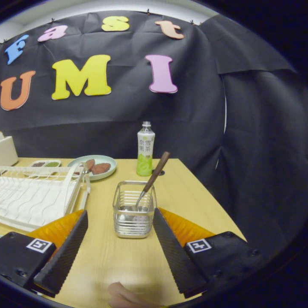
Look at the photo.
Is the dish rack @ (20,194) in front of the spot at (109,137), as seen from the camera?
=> Yes
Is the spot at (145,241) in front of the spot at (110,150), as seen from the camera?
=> Yes
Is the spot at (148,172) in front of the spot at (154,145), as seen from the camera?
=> Yes
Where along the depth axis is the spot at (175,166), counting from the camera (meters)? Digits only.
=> 0.646
